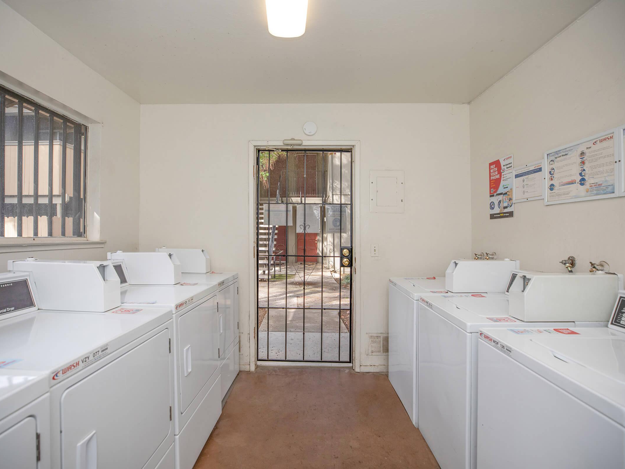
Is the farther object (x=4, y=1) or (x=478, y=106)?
(x=478, y=106)

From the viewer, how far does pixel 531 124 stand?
2.11 metres

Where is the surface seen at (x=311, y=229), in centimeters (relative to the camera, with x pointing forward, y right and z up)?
(297, -2, 5)

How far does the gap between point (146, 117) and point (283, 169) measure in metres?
1.41

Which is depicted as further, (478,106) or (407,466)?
(478,106)

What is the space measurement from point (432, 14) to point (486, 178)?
145 cm

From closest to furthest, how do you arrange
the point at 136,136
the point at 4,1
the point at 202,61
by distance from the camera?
the point at 4,1 < the point at 202,61 < the point at 136,136

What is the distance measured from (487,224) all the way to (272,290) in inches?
80.9

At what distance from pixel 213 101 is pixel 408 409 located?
3.07 meters

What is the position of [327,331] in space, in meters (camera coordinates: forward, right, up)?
(3.04, 0.14, -1.00)

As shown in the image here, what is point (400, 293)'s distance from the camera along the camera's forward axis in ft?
7.68

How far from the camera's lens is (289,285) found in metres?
2.94

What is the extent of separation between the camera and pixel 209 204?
9.16 feet

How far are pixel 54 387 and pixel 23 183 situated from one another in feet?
5.26

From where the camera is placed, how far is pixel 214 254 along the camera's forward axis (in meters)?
2.78

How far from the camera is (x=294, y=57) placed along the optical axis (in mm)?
2078

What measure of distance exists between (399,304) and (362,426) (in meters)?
0.90

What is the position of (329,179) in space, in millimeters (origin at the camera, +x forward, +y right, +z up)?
(2950, 158, 554)

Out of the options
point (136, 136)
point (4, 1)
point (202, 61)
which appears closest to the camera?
point (4, 1)

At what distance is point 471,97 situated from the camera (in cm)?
275

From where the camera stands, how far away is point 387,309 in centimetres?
281

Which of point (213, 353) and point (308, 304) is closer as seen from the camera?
point (213, 353)

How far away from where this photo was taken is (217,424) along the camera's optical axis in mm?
2002
